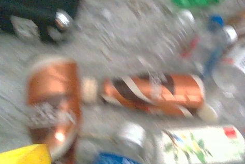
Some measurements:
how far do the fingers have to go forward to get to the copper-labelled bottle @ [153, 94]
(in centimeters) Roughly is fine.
16
